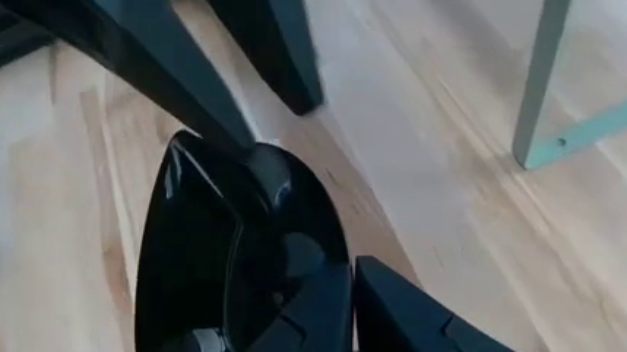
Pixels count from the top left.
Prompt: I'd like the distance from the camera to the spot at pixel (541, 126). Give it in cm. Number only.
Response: 30.4

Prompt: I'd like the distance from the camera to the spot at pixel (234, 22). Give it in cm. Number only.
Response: 12.2

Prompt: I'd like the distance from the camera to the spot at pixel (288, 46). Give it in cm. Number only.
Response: 11.0

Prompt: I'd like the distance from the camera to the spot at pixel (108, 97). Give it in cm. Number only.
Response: 40.7

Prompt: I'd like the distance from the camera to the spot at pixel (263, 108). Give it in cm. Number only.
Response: 36.3

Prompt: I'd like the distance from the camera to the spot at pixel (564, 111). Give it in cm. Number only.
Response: 30.6

